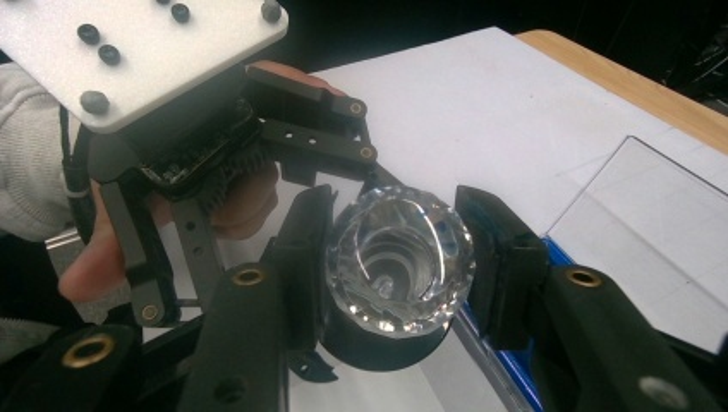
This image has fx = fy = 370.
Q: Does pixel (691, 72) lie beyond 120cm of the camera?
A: yes
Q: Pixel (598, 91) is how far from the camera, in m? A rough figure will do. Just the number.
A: 0.42
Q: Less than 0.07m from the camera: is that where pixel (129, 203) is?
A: no
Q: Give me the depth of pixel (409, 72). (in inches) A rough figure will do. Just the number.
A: 18
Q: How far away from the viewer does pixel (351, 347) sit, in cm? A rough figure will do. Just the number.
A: 10
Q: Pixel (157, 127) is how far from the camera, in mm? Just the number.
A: 126
